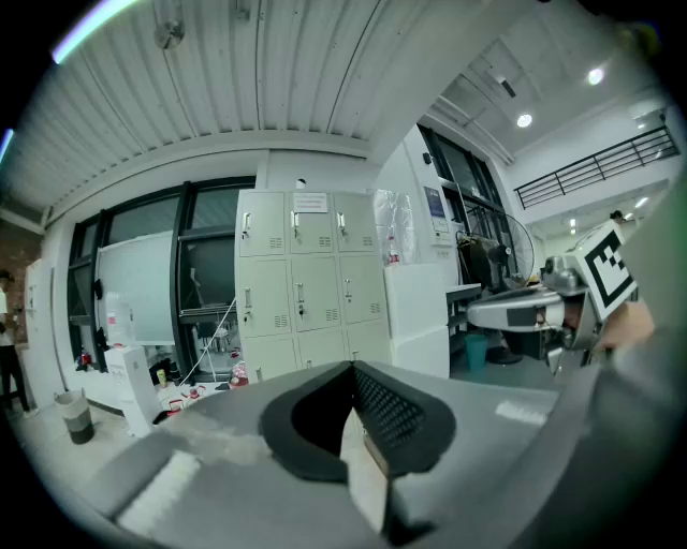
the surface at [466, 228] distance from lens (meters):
2.53
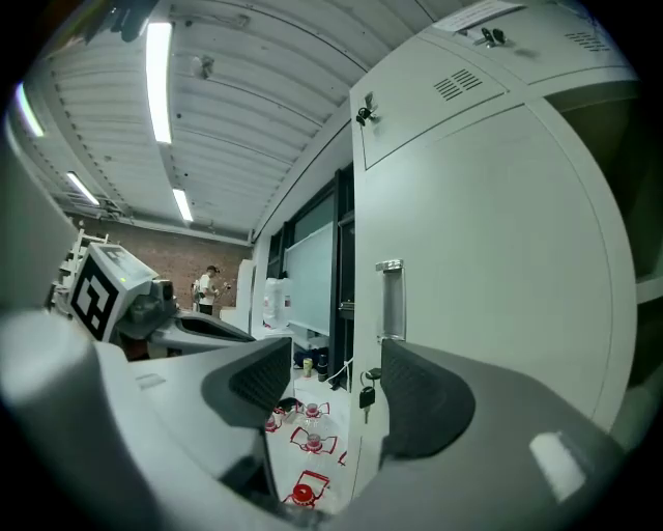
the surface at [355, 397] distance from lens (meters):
0.19
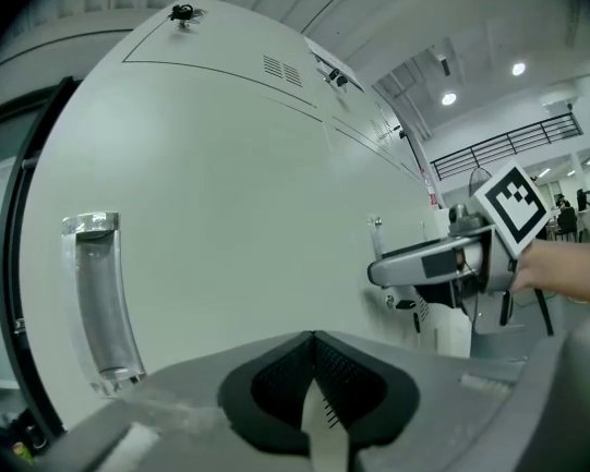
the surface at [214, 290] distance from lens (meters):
0.09
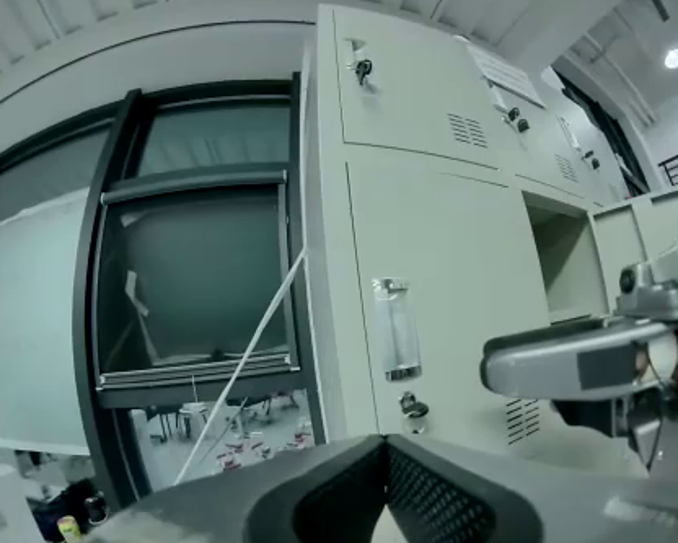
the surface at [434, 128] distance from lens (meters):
0.33
